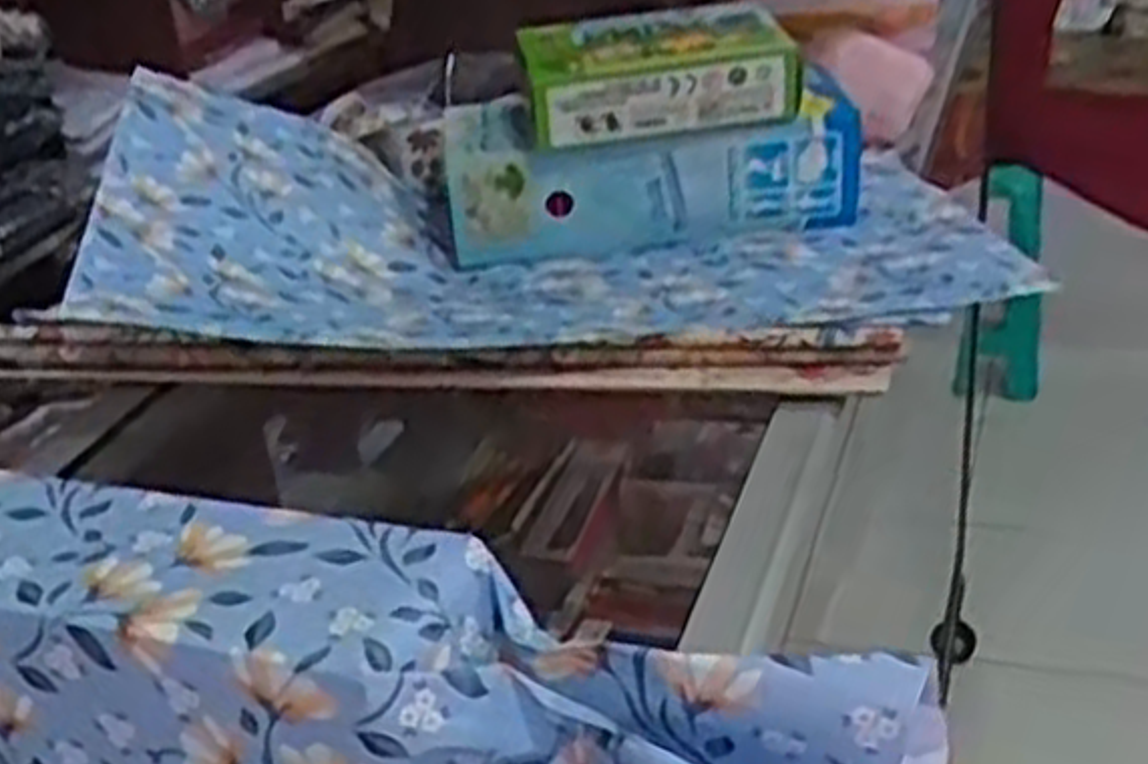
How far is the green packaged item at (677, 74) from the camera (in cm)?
81.5
